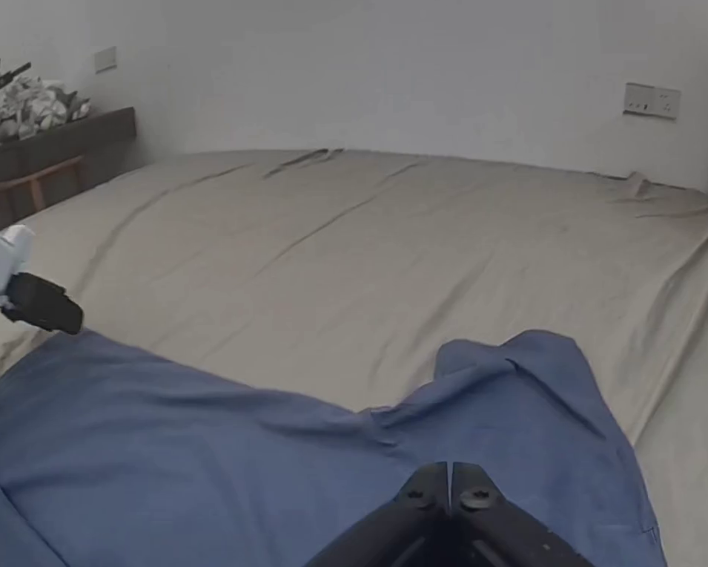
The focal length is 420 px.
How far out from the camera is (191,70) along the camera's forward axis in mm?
1465

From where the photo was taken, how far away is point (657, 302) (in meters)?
0.446

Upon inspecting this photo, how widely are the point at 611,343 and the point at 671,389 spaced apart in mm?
89

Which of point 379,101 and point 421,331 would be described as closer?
point 421,331

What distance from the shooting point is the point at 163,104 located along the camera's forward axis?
5.189 feet

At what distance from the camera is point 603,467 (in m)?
0.225

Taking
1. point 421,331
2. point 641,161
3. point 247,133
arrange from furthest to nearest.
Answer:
point 247,133 > point 641,161 > point 421,331

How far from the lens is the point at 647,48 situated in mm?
881

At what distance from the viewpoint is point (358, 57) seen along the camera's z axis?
4.038ft

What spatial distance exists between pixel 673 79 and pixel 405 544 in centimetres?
138.2

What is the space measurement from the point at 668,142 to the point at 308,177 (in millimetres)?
1072

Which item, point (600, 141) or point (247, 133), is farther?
point (247, 133)

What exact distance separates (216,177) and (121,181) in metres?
0.432

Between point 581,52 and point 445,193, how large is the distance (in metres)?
0.644

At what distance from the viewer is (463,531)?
2.84 inches

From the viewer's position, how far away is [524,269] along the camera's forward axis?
1.844ft

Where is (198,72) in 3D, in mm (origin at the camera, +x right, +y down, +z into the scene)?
(-639, -793, 1458)

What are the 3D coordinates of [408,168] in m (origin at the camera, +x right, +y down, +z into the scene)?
(0.142, -0.318, 1.134)

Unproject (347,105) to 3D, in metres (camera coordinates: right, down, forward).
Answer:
(-0.042, -0.580, 1.318)

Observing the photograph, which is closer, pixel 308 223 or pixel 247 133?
pixel 308 223

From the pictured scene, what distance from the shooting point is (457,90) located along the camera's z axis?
45.95 inches

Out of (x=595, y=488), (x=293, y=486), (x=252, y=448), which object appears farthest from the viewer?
(x=252, y=448)

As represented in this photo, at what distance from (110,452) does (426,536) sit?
0.321 meters
